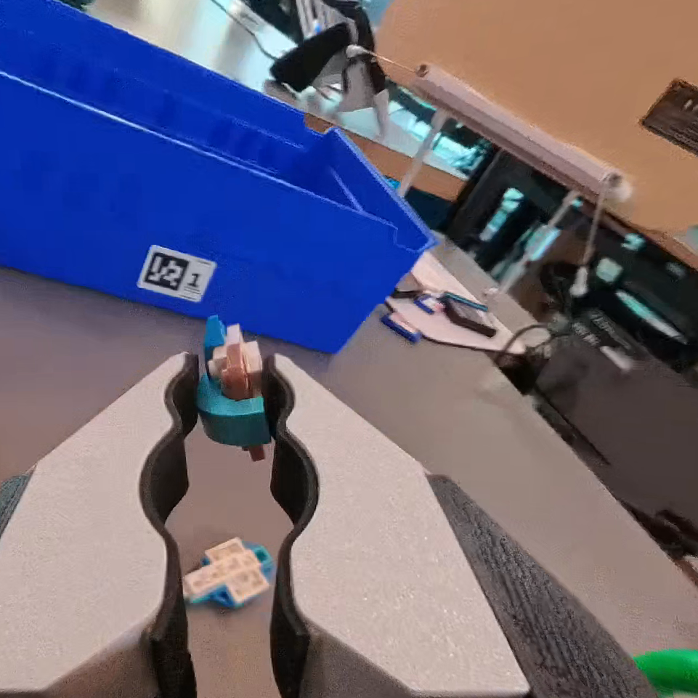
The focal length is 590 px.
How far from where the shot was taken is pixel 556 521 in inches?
15.76

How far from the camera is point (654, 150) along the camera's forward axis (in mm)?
547

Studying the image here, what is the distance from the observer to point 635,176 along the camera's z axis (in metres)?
0.549

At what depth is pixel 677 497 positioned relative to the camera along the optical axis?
542mm

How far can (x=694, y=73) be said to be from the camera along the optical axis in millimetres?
543

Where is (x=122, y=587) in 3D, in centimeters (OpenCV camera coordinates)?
(-3.0, 3.1, 6.8)

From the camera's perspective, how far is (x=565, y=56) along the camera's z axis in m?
0.566

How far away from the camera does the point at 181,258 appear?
13.20 inches

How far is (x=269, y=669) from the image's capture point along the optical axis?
20.1cm

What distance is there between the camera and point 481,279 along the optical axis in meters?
0.796

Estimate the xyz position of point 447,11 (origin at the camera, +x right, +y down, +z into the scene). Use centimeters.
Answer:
(7.3, -29.5, 59.2)

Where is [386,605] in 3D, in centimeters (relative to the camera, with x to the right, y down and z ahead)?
(0.4, 3.3, 7.3)
